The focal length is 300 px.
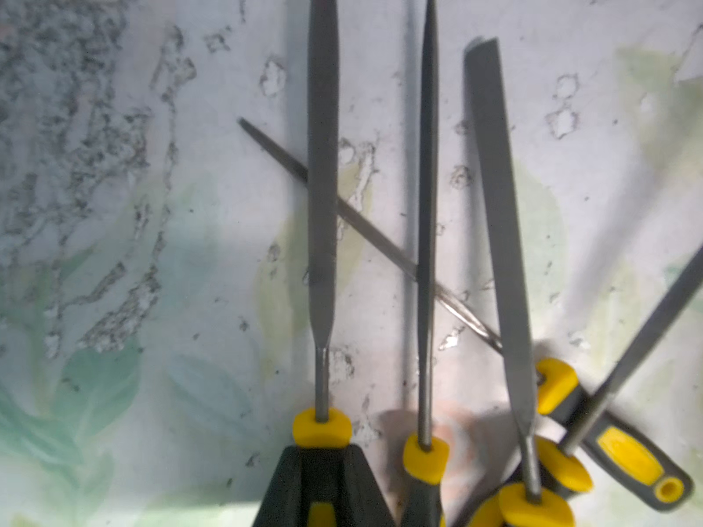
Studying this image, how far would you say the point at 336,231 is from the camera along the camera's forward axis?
8.3 cm

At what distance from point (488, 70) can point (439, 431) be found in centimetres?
9.9

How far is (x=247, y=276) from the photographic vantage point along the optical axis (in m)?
0.082

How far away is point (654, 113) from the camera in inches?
3.56

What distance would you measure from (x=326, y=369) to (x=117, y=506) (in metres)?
0.084

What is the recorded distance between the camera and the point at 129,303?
0.078 meters

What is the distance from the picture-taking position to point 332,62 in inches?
2.92

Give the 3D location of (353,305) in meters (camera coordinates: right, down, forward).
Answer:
(0.000, 0.012, 0.087)

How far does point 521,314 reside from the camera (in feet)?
0.282

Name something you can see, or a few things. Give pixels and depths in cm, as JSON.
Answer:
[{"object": "worktop", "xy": [68, 388], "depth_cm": 7.9}]

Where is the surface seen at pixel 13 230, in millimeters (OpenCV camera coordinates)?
(-90, -9, 70)

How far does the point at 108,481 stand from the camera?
8.5 centimetres

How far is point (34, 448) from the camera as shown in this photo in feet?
0.263

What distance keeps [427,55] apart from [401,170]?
26 mm

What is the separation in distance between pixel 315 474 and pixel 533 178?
0.327 ft
